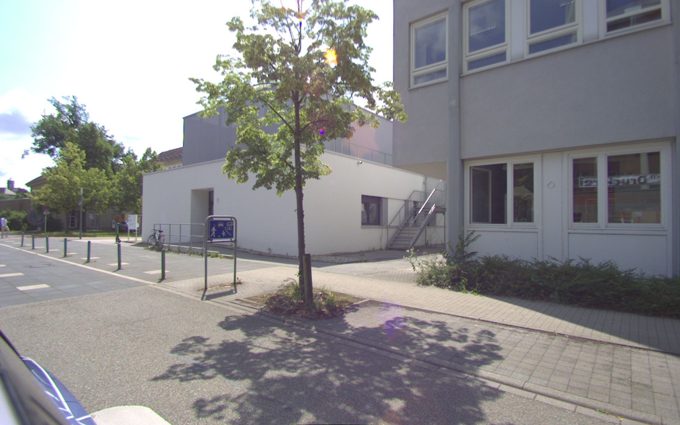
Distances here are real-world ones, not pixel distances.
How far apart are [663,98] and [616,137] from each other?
1012 millimetres

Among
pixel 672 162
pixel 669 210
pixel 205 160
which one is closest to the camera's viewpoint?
pixel 669 210

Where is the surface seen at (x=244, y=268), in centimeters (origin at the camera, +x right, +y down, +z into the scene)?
(-281, 174, 1095)

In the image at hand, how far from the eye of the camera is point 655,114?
7.14 meters

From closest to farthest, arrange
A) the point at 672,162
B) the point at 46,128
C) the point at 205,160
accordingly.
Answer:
the point at 672,162, the point at 205,160, the point at 46,128

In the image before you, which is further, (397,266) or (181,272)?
(397,266)

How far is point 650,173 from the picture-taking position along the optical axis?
9.01 metres

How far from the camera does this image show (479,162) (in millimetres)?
9555

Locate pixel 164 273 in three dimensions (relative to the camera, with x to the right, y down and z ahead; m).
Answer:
(-4.87, 1.73, 10.14)

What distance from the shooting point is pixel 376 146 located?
22221 millimetres

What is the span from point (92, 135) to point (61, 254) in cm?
3758

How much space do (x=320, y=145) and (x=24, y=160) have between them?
58.7 metres

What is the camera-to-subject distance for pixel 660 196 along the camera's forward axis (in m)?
8.01

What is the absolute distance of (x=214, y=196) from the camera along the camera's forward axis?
17.9 m

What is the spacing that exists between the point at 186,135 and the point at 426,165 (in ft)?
58.4

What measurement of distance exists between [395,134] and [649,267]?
268 inches

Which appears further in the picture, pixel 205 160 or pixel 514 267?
pixel 205 160

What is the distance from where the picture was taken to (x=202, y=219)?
1989 cm

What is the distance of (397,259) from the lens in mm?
14832

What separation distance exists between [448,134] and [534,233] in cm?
335

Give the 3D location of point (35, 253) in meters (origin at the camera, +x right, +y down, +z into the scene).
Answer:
(-14.35, 1.95, 16.97)

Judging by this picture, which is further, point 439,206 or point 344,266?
point 439,206

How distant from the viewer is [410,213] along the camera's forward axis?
20.6 metres
